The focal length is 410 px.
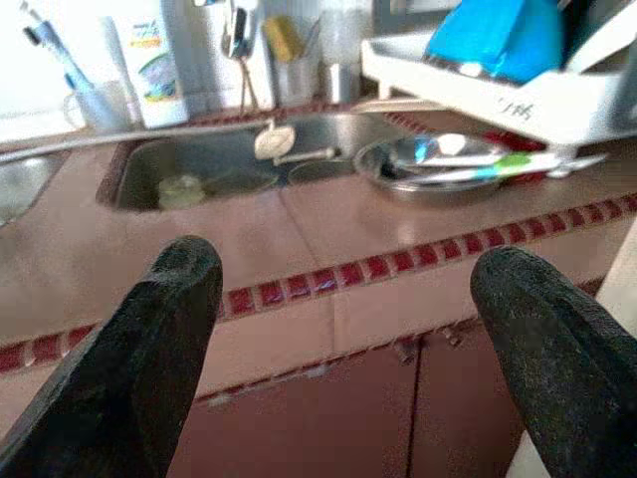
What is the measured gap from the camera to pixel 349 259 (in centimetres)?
26.9

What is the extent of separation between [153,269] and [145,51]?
0.606 metres

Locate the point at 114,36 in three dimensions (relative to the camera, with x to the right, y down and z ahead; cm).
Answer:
(-32.3, -32.0, 61.7)

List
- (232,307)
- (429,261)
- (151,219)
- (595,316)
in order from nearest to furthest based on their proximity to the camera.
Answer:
(595,316), (232,307), (429,261), (151,219)

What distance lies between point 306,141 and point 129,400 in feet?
2.143

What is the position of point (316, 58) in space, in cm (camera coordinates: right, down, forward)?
(-1.0, -30.5, 66.4)

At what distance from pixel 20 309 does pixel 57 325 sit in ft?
0.137

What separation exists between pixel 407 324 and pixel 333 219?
9.7 cm

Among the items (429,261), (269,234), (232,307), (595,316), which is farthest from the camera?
(269,234)

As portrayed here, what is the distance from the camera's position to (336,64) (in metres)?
0.659

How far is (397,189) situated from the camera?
1.090 ft

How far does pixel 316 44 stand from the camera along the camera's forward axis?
664 millimetres

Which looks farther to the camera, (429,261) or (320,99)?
(320,99)

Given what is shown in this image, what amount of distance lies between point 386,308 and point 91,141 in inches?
20.61

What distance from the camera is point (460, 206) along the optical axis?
1.039 feet

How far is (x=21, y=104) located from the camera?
623 mm

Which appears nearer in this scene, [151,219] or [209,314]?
[209,314]

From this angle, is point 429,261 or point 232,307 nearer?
point 232,307

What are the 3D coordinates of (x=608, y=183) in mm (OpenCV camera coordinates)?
(238, -48, 328)

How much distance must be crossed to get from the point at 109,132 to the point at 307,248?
1.495ft

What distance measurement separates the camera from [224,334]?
242 millimetres

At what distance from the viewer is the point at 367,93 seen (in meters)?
0.691

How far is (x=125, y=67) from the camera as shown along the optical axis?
62.9 cm
